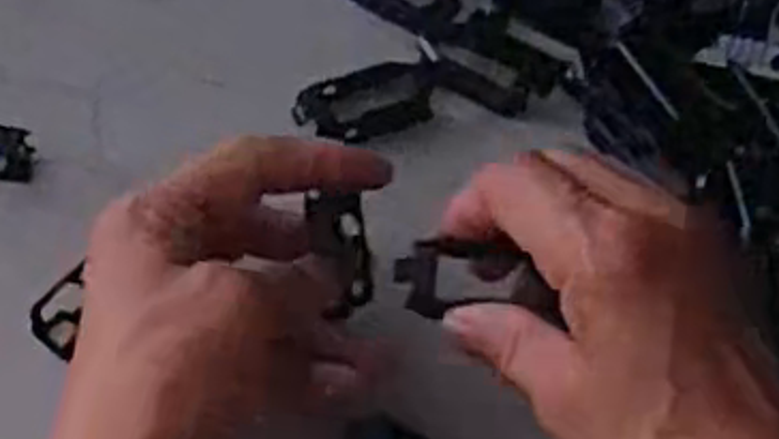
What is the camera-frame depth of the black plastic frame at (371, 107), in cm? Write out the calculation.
Edge pixels: (294, 122), (433, 82)
Physical size across the view ≈ 5.1 cm
Size in the image = sqrt((433 - 294)^2 + (122 - 82)^2) = 145 px
Focal length ≈ 1270 px
Distance = focal length * physical size / size in the image = 1270 * 5.1 / 145 = 44.7 cm
